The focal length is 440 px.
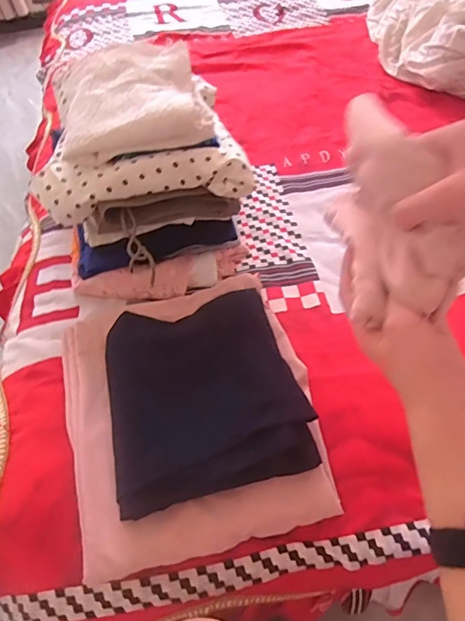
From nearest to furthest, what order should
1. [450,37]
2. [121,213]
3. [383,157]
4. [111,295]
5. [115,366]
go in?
[383,157]
[115,366]
[121,213]
[111,295]
[450,37]

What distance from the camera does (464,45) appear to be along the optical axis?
0.950 m

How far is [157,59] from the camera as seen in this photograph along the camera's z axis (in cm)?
67.3

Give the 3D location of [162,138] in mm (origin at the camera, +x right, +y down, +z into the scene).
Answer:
(-96, -237, 613)

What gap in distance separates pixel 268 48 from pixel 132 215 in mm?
845

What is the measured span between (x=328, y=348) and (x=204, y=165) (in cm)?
31.2

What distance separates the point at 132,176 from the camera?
1.977 feet

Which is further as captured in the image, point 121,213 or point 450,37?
point 450,37

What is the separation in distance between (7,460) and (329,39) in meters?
1.302

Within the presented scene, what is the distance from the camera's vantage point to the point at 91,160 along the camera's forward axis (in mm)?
620

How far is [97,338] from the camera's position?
2.023 feet

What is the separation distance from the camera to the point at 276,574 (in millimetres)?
501

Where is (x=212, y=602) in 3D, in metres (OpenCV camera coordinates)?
(-0.022, 0.326, 0.495)

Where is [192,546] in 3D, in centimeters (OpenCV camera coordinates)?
(-4.3, 25.2, 47.5)

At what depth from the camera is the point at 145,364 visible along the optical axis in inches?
22.63

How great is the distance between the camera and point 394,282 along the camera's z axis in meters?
0.344

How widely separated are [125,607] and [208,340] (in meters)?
0.318

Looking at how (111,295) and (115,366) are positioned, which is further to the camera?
(111,295)

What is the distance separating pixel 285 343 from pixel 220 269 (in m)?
0.189

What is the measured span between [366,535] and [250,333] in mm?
277

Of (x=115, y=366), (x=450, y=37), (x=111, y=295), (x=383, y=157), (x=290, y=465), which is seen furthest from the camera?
(x=450, y=37)

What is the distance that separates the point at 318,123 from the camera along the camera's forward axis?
100.5cm

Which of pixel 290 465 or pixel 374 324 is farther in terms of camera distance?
pixel 290 465
